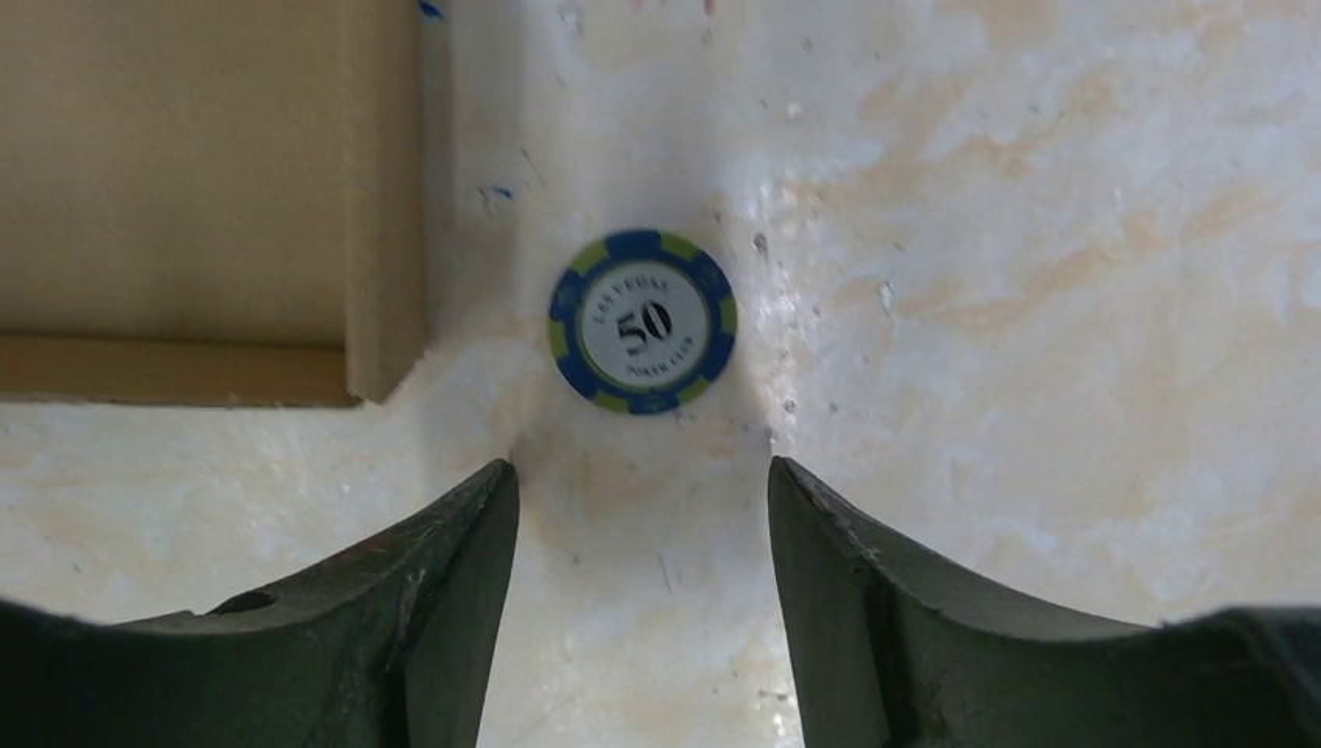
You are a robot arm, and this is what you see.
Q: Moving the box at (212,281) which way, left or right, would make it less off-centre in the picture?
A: right
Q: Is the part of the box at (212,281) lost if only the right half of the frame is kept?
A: yes
